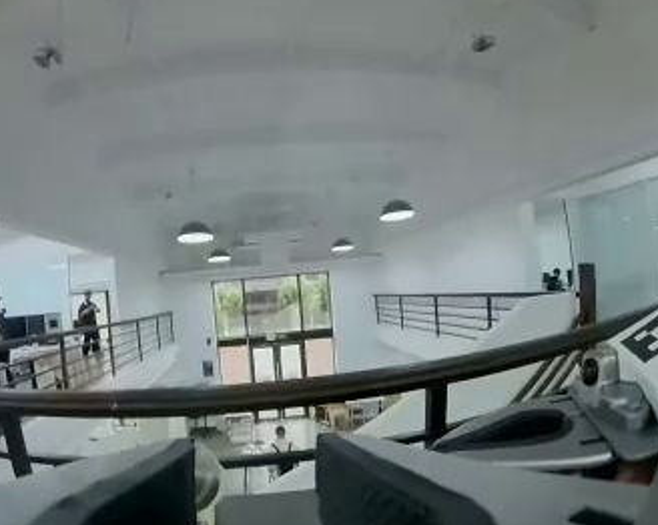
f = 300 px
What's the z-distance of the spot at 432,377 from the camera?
89.1 cm

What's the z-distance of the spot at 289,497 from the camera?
63.9 cm

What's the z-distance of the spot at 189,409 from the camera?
70.1 cm

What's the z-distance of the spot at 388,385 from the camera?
84.7 cm

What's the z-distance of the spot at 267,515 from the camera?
56.0 cm

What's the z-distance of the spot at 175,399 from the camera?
69.8 cm

